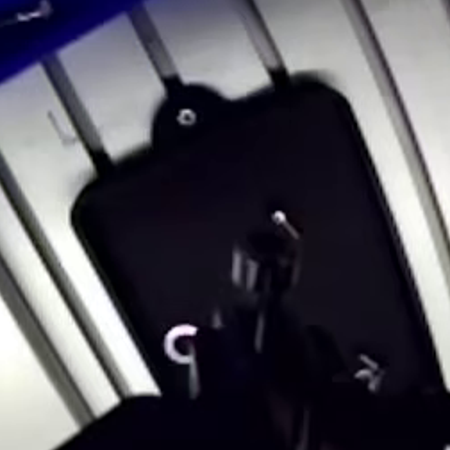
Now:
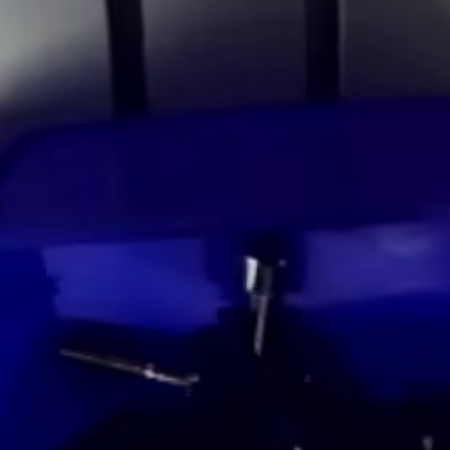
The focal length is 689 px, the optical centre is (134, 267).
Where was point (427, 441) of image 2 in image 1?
on the gripper
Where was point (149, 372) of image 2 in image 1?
[22, 17]
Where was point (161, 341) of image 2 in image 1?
[26, 4]
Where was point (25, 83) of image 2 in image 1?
out of view
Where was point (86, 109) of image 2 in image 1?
out of view
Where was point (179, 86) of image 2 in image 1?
out of view
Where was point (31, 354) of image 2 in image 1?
out of view
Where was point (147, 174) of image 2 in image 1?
out of view
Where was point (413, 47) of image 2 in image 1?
out of view
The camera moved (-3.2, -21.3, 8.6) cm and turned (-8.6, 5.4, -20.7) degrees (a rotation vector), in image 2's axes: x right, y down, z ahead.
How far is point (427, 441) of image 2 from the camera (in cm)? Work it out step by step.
Match in image 1: it moves with the camera, so can't triangulate
Estimated depth ~ 11.8 cm
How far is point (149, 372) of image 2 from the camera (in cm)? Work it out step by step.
Match in image 1: (22, 17)
Lens distortion: too large to triangulate
Estimated depth ~ 20.1 cm
